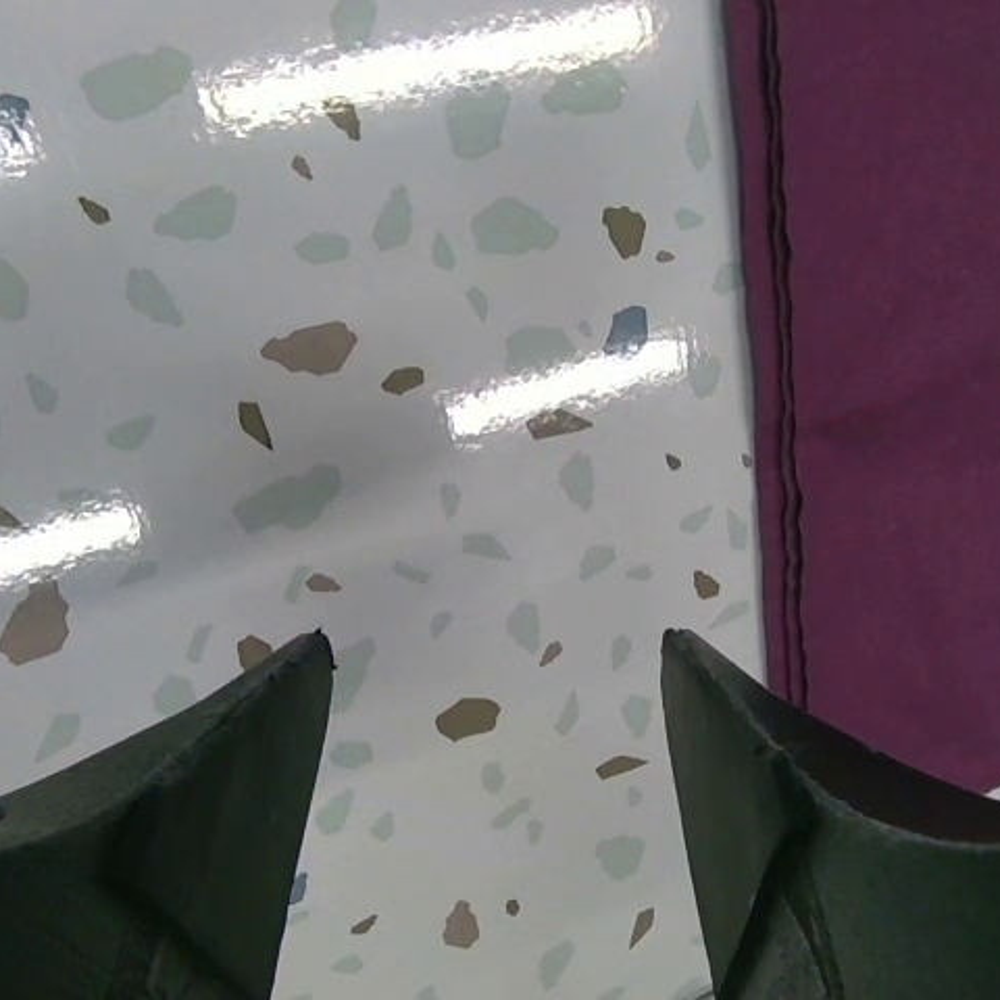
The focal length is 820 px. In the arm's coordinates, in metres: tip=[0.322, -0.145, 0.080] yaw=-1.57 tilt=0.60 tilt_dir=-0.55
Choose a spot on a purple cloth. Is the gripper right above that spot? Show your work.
Purple cloth: at (976, 248)
Where the gripper would land: (417, 515)
Offset right in the picture ~ 0.169 m
Offset up in the picture ~ 0.067 m
Picture right, in the arm's axes = (cos(yaw), sin(yaw)) = (cos(-1.57), sin(-1.57)) = (0.001, -1.000)
Picture up, in the arm's axes = (-sin(yaw), cos(yaw)) = (1.000, 0.001)
Move = offset right * picture right + offset up * picture up = 0.169 * (0.001, -1.000) + 0.067 * (1.000, 0.001) = (0.067, -0.169) m
New position = tip + move = (0.322, -0.145) + (0.067, -0.169) = (0.389, -0.314) m
Length of the move = sqrt(0.067**2 + (-0.169)**2) = 0.182 m
Lined up (within 0.02 m)? 0.182 >= 0.02, so no
